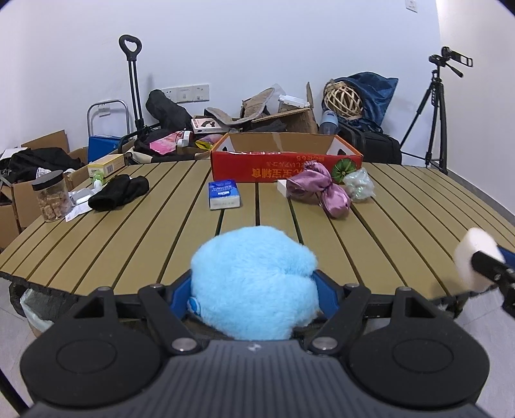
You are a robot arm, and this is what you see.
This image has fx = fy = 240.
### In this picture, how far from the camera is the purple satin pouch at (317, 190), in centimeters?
approx. 40.6 centimeters

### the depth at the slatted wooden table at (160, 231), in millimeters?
approx. 362 millimeters

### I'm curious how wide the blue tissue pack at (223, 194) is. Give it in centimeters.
approx. 5.5 centimeters

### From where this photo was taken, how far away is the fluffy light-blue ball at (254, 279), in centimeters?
approx. 12.2 centimeters

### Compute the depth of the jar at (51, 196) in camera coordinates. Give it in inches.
approx. 14.9 inches

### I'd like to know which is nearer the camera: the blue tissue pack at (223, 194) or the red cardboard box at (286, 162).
the blue tissue pack

